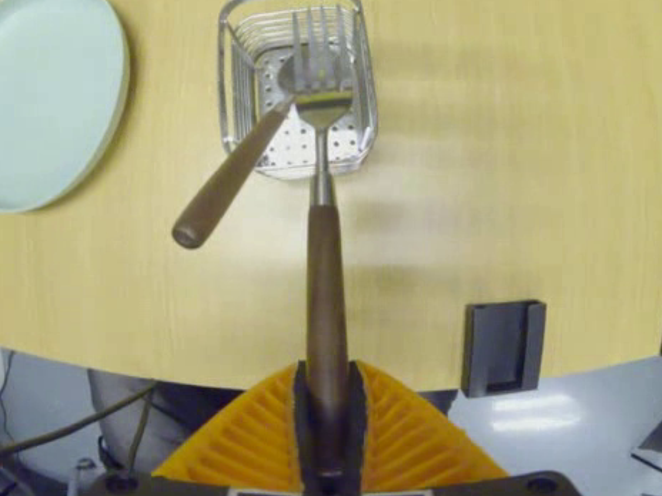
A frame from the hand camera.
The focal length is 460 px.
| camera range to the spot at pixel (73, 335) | 31.7 centimetres |
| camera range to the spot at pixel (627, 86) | 28.6 centimetres |
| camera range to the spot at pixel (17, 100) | 29.8 centimetres |
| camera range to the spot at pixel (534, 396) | 110.6 centimetres |
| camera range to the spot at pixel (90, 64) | 29.1 centimetres |
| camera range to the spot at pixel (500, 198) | 29.9 centimetres |
